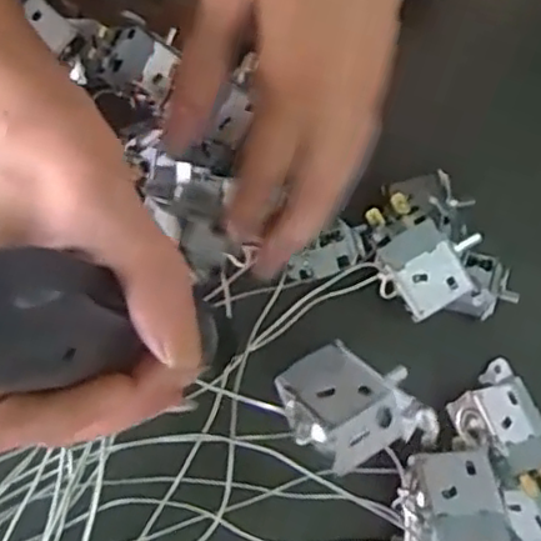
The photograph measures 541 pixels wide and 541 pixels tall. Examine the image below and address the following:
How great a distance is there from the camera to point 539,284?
474mm

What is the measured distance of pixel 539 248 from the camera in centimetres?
47.9

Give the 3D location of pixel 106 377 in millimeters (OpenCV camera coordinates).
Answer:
(-49, 32, 230)

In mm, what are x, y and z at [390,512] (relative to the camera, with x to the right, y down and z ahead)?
(59, 120, 393)

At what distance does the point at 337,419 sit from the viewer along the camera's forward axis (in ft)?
0.971

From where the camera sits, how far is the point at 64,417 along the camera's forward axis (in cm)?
22.5

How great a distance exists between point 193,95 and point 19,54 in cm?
6.2

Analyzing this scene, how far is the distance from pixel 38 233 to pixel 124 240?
0.028 meters

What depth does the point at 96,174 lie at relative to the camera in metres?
0.227

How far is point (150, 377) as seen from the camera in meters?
0.239

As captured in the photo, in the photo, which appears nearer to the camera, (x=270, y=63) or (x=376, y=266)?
(x=270, y=63)

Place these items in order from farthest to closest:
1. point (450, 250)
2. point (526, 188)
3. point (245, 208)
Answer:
1. point (526, 188)
2. point (450, 250)
3. point (245, 208)

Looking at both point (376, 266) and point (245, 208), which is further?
point (376, 266)

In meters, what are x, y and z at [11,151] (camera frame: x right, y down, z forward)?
(-0.079, -0.036, 0.234)

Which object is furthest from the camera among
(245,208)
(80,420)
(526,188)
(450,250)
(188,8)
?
(188,8)

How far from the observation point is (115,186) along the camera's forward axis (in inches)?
8.89

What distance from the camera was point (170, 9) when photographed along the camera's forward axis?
596 millimetres

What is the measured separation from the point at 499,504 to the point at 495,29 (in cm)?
30.2

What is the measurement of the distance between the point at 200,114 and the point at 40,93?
0.061 meters

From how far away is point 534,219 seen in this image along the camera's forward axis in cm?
48.3

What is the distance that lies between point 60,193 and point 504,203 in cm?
33.8

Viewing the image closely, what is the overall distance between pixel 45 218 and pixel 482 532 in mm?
218

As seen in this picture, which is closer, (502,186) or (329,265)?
(329,265)
